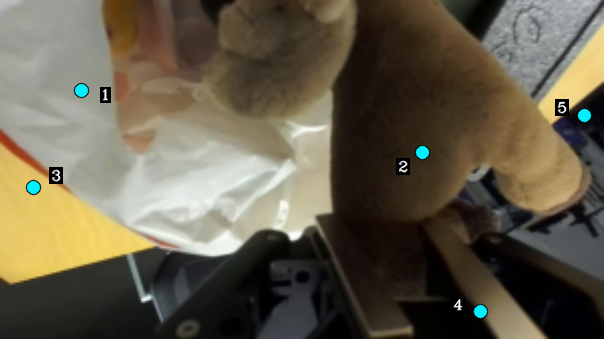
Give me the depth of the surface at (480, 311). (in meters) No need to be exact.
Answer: 0.08
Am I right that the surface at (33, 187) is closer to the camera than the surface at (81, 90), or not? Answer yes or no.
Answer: No.
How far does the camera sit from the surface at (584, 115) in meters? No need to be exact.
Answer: 4.08
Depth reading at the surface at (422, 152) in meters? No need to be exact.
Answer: 0.12
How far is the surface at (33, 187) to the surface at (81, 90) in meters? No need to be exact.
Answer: 0.24
